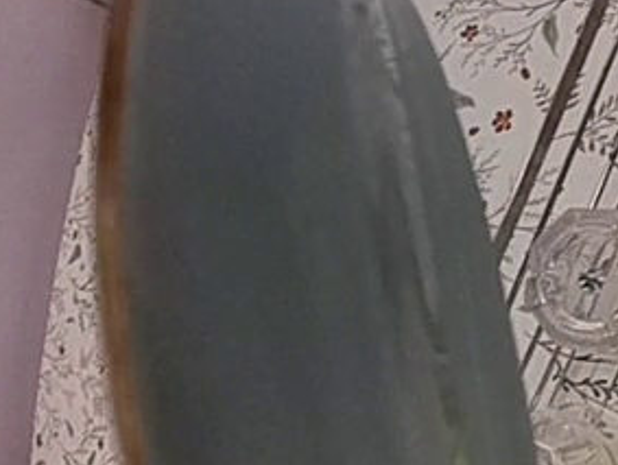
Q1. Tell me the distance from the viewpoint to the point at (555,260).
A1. 321 mm

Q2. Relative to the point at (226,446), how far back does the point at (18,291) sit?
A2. 874 mm

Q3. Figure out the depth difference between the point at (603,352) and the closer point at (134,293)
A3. 253 mm

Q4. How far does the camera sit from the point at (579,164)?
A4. 445 mm

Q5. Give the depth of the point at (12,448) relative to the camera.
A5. 910 mm

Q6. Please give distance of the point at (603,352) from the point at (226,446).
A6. 287 mm

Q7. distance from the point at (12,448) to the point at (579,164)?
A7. 803 mm

